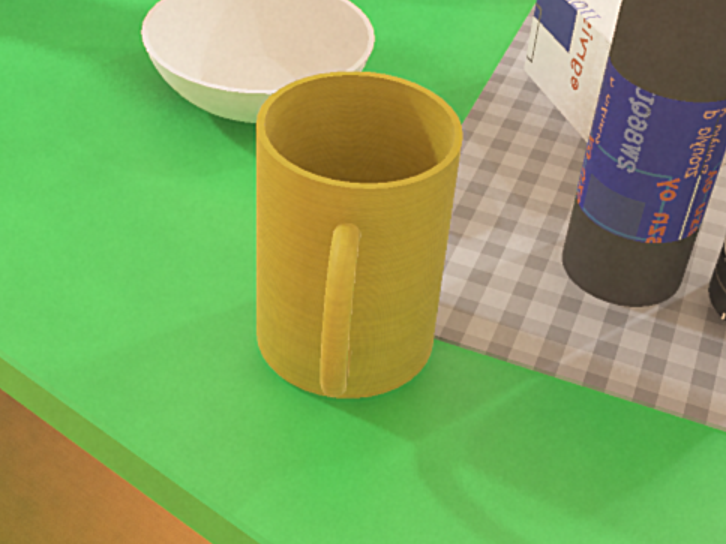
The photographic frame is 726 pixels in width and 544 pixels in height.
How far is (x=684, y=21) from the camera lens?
1.425ft

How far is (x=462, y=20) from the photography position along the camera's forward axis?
28.79 inches

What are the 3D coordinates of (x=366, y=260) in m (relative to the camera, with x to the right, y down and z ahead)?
(0.001, -0.005, 0.423)

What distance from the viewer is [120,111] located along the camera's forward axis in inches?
24.69

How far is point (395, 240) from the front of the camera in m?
0.420

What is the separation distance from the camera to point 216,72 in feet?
2.152

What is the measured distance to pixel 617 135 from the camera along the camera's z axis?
1.567 ft

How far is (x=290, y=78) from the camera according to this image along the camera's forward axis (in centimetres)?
65.7

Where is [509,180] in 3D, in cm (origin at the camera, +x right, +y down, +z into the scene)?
(7.8, -4.9, 59.8)

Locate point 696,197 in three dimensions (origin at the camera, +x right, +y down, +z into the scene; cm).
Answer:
(14.7, -3.3, 49.0)

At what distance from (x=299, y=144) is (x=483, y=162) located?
0.167 meters

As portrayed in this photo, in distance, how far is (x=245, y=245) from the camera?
54.9cm

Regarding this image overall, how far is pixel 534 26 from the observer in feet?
2.165
